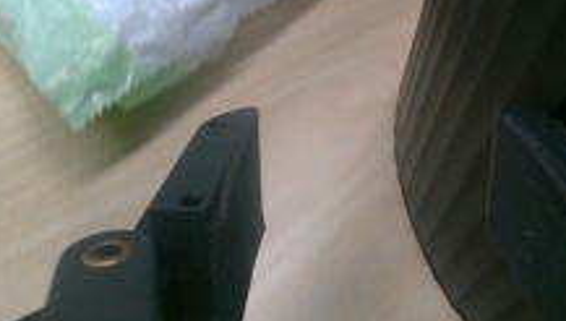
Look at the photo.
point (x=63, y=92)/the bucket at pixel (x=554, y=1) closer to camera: The bucket at pixel (x=554, y=1)
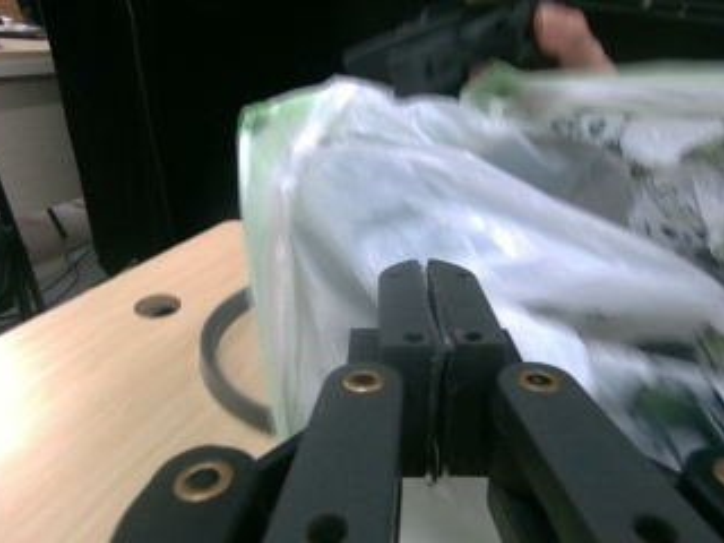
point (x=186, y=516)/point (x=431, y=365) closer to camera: Point (x=186, y=516)
